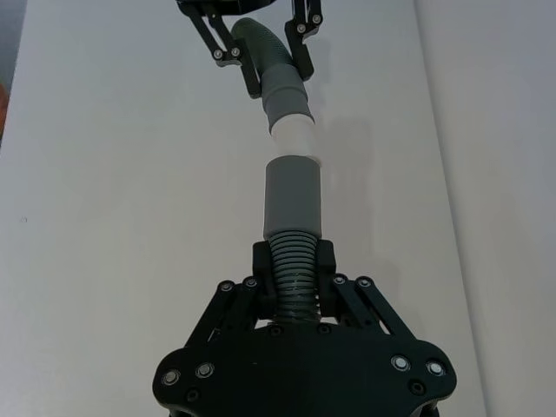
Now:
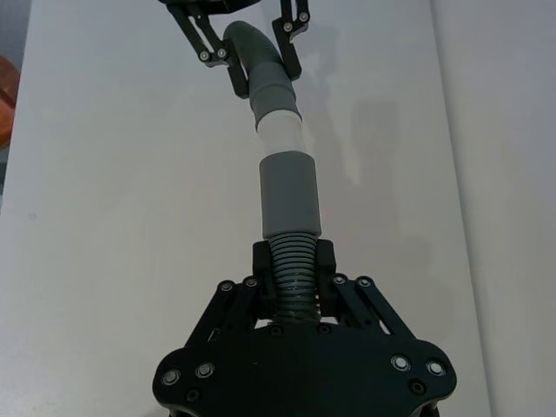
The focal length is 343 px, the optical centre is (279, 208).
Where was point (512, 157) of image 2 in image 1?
[499, 164]
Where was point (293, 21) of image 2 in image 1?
[306, 22]
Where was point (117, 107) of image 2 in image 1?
[114, 110]
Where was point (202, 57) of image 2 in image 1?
[216, 56]
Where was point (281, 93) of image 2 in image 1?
[294, 96]
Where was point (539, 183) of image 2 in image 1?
[526, 188]
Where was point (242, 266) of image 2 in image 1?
[241, 268]
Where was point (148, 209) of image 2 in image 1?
[146, 213]
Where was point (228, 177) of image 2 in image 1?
[227, 182]
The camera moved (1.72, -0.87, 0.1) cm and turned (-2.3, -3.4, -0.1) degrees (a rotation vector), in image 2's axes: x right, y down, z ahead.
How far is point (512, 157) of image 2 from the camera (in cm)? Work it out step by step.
In image 1: (499, 164)
Lens distortion: small
With the camera's turn undone = (499, 164) rotated by (2.3, 3.4, 0.1) degrees = (530, 148)
Shift in x = 530 - 512 = 18 px
Pixels from centre = 530 - 279 = 251 px
Depth = (focal length × move right - pixels from centre × move ahead) / shift = (343 × 1.72 - 251 × 0.1) / 18 = (589.96 - 25.1) / 18 = 564.86 / 18 = 31.4 cm
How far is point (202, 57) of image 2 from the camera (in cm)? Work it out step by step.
In image 1: (216, 56)
Lens distortion: small
With the camera's turn undone = (216, 56) rotated by (2.3, 3.4, 0.1) degrees = (236, 41)
Shift in x = 236 - 202 = 34 px
Pixels from centre = 236 - 279 = -43 px
Depth = (focal length × move right - pixels from centre × move ahead) / shift = (343 × 1.72 - (-43) × 0.1) / 34 = (589.96 - (-4.3)) / 34 = 594.26 / 34 = 17.5 cm
